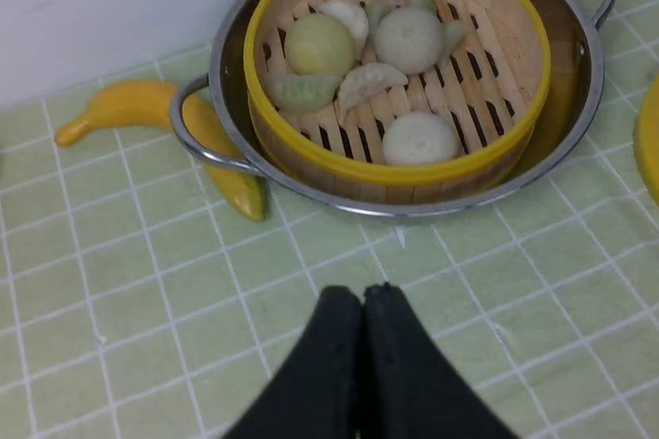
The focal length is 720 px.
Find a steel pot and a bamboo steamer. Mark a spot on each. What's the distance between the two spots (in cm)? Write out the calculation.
Steel pot: pixel (570, 25), depth ~ 52.8 cm
Bamboo steamer: pixel (486, 91), depth ~ 52.9 cm
Difference in the image plane ~ 7.8 cm
Depth difference = 52.9 - 52.8 = 0.1 cm
Distance = sqrt(difference in the image plane**2 + depth difference**2) = sqrt(7.8**2 + 0.1**2) = 7.8 cm
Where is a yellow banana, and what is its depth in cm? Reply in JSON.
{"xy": [129, 103], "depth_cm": 55.2}
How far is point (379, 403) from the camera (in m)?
0.087
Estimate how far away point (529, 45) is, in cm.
51.2
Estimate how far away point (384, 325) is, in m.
0.099
